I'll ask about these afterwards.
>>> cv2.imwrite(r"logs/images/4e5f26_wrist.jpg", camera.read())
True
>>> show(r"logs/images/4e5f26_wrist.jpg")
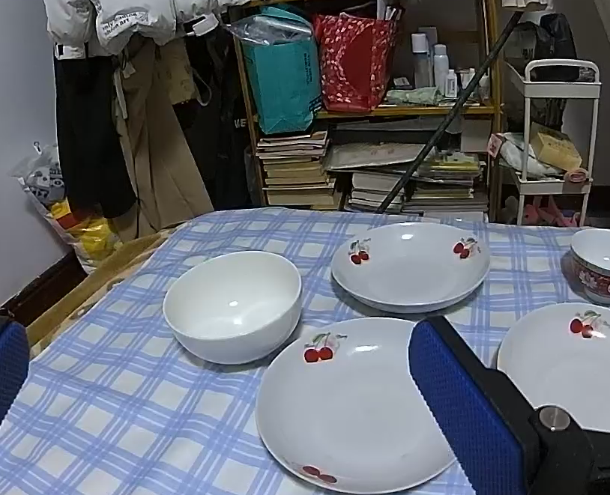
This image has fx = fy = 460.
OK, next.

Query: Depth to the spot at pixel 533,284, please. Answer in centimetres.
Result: 49.6 cm.
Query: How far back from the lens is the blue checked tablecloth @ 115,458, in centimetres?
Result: 34.5 cm.
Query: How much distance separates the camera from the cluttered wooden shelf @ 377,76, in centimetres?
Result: 113.2 cm.
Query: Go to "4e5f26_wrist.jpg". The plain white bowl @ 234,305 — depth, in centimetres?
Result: 50.0 cm.
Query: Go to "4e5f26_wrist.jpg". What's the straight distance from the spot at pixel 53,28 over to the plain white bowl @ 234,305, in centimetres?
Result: 79.7 cm.
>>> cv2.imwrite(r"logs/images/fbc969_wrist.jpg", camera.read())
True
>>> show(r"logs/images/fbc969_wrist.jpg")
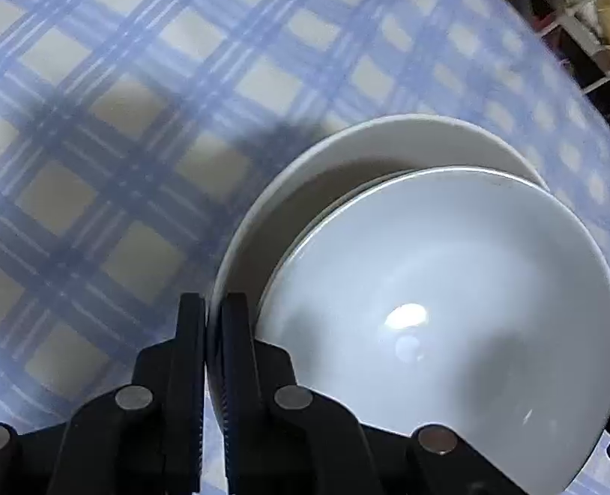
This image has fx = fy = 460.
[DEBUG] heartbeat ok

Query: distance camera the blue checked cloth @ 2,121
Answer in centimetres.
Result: 18.1 cm.
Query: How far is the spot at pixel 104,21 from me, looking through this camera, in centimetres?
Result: 20.9 cm.
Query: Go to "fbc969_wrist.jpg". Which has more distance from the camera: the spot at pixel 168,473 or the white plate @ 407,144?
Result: The white plate @ 407,144.
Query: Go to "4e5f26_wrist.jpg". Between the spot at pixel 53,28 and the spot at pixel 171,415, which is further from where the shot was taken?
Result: The spot at pixel 53,28.
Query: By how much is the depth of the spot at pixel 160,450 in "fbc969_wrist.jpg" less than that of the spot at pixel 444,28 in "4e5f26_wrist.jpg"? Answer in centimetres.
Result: 113.9 cm.
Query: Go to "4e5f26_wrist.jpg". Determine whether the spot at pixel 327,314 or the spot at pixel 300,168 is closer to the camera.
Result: The spot at pixel 327,314.
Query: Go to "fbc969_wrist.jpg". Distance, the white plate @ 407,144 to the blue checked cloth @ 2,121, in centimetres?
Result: 18.2 cm.
